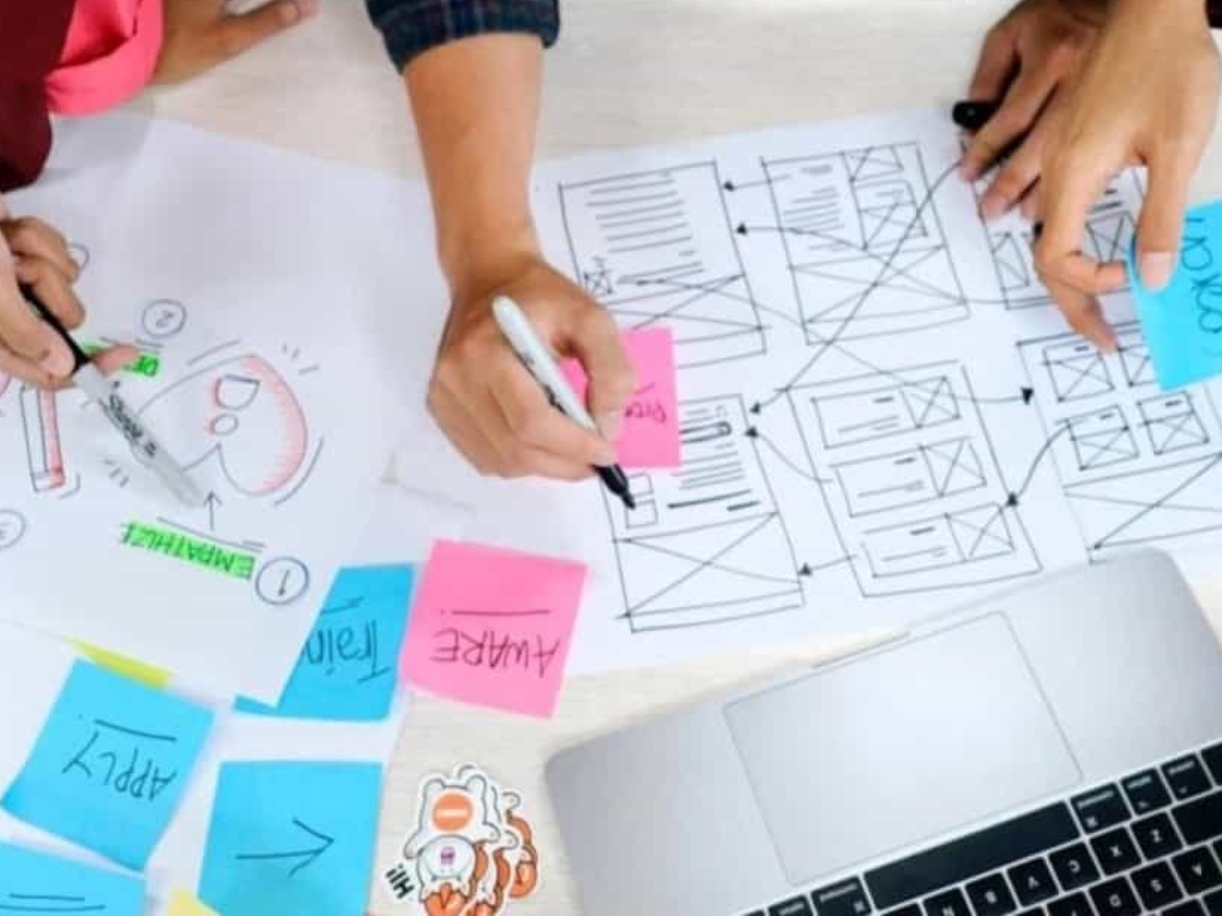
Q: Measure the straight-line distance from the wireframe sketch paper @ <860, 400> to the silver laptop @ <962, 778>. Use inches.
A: I'd say 7.2 inches.
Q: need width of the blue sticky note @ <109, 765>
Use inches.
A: I'd say 3.1 inches.
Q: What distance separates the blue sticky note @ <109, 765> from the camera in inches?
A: 27.4 inches.
